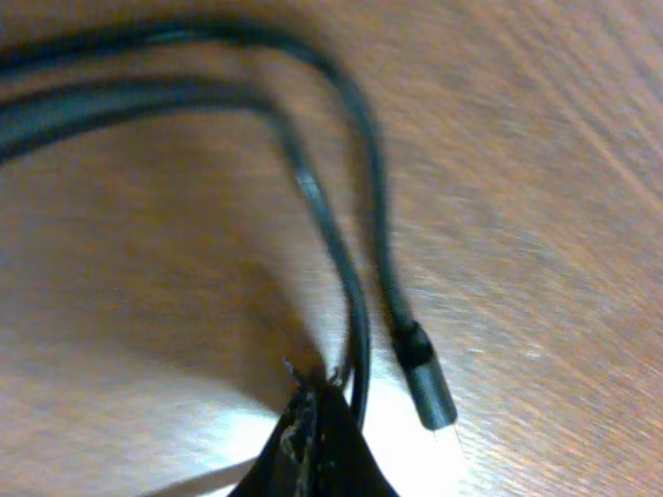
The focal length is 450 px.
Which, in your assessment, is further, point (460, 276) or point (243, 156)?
point (460, 276)

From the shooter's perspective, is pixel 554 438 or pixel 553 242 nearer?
pixel 553 242

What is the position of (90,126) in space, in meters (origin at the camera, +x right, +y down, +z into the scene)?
(-0.037, -0.019, 0.068)

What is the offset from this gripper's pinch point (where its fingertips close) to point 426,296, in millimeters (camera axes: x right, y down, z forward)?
(22, -23, 2)

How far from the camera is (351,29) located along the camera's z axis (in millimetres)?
75

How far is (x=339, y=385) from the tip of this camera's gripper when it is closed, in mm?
6

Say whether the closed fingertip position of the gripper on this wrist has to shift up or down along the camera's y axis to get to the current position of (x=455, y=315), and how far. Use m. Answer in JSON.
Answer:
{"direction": "up", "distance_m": 0.019}

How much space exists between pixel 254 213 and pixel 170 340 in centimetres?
2.9

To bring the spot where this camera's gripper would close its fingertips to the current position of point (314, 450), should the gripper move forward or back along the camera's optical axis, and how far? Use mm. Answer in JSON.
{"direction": "back", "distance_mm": 29}

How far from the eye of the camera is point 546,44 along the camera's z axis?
87 mm

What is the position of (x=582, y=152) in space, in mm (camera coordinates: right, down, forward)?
(55, -21, 98)

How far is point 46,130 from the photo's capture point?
0.066m

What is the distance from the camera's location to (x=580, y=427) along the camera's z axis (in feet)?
0.426

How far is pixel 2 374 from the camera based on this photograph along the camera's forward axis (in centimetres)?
7.6

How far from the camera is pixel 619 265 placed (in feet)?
0.372

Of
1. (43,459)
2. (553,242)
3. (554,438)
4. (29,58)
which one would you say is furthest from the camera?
(554,438)

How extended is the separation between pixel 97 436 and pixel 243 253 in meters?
0.046

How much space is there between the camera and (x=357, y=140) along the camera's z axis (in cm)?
8.1

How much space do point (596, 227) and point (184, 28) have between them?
98 millimetres

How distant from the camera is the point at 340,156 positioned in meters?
0.082

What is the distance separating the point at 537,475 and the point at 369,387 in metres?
0.070

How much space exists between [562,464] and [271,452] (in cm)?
10.8

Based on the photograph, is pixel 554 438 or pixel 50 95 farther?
pixel 554 438

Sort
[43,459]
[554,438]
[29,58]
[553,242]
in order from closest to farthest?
[29,58]
[43,459]
[553,242]
[554,438]

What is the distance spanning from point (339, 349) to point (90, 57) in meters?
0.069

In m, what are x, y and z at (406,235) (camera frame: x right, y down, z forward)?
(0.015, -0.003, 0.091)

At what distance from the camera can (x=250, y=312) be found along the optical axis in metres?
0.086
